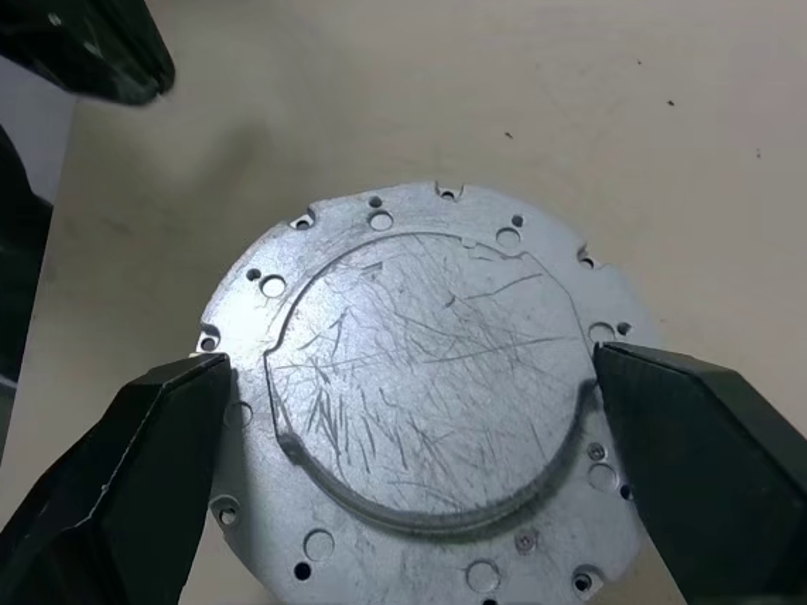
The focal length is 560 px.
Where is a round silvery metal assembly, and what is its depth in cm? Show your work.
Position in the image: (419, 470)
Edge pixels: (227, 424), (599, 401)
Span in the image = √((599 − 227)² + (424 − 401)²) = 373 px
Real span ≈ 6.5 cm
Distance = focal length × real span / span in the image = 560 × 6.5 / 373 = 9.8 cm
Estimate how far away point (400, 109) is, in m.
0.19
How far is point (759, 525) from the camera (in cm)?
6.2
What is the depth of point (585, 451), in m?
0.09
